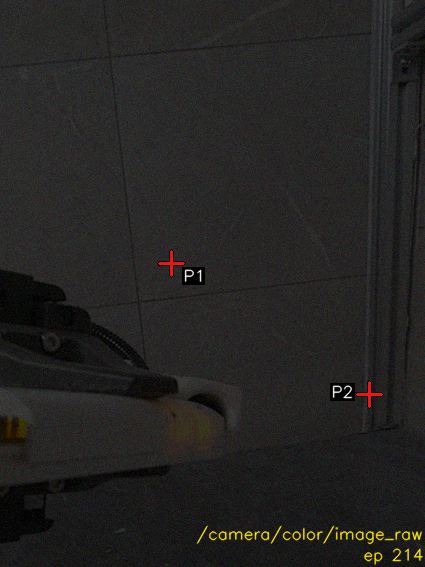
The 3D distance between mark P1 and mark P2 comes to 29 cm.
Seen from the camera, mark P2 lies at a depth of 73 cm.
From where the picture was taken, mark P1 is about 67 cm away.
